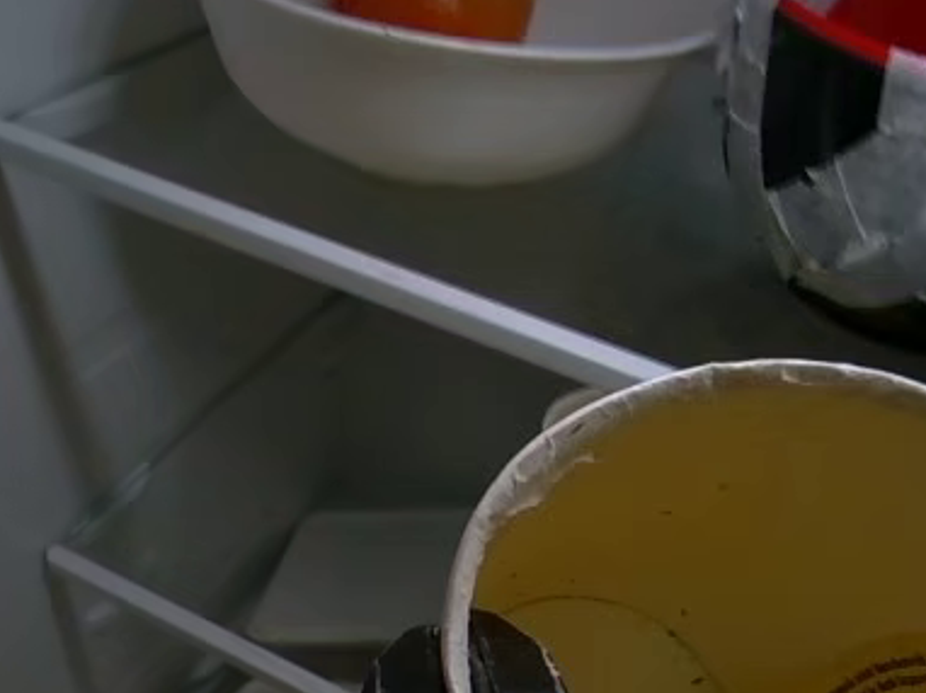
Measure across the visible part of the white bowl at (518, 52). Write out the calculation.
Real span ≈ 12.7 cm
Edges: (219, 52), (696, 52)
Span in the image = 696 − 219 = 477 px
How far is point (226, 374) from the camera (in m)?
0.484
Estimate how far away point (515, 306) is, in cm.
27.2
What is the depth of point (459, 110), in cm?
24.2
